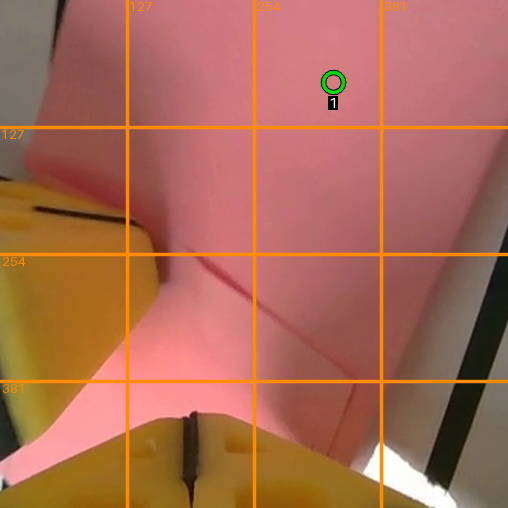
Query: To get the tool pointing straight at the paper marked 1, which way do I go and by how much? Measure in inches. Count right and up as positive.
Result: +0.9, +2.0
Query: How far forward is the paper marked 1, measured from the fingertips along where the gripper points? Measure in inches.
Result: 1.2
